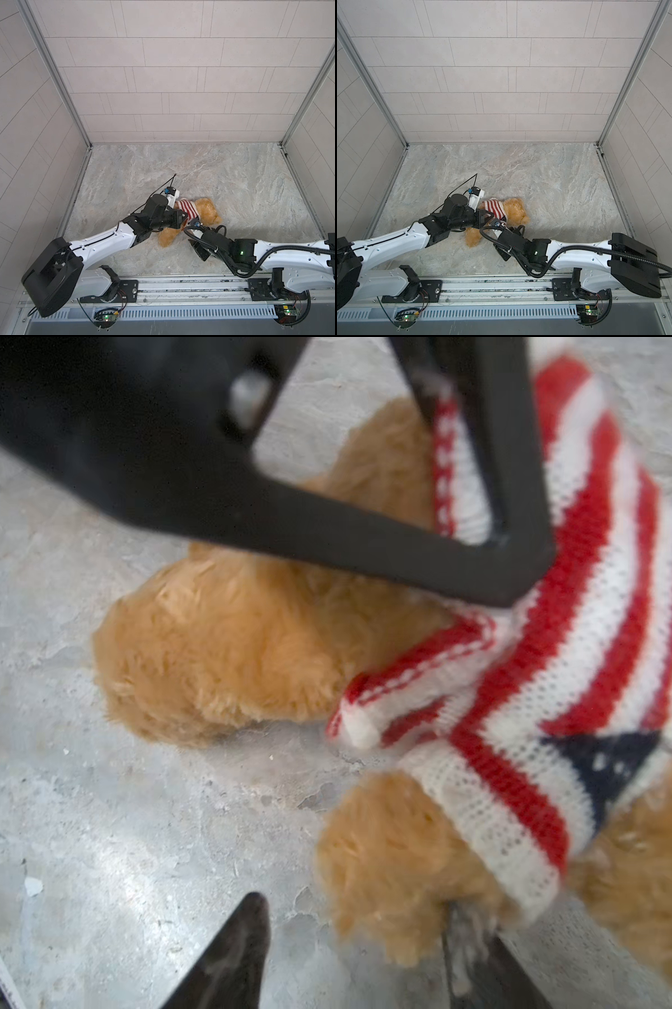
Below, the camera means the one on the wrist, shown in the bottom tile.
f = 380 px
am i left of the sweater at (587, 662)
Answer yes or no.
Yes
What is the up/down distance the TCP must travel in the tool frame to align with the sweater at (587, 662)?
Up 59 mm
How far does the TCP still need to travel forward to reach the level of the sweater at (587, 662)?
10 mm
